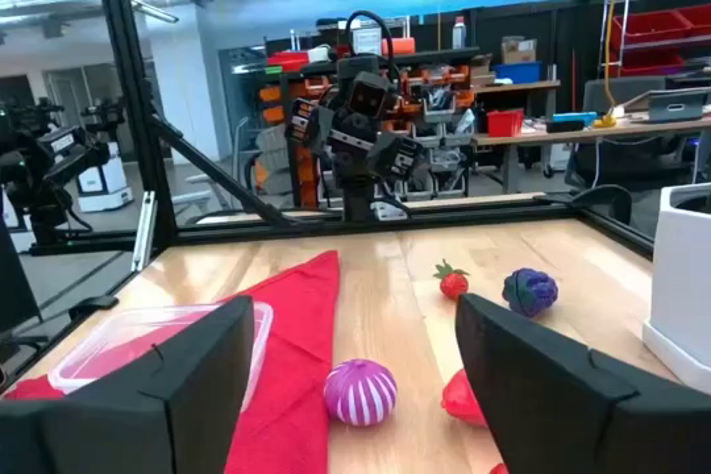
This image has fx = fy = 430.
Input: If the gripper traveled in a straight line from the camera to each object, which trip would be longer, the purple-white striped ball or the strawberry at (452, 277)?
Output: the strawberry
Input: From the camera's perspective, if the gripper moves sideways to knock the strawberry at (452, 277) aside, is the gripper side closest to the strawberry at (452, 277) its left or right?
Output: right
Input: Pulled directly away from the camera, would the strawberry at (452, 277) lead the way ahead of the purple-white striped ball?
Output: yes
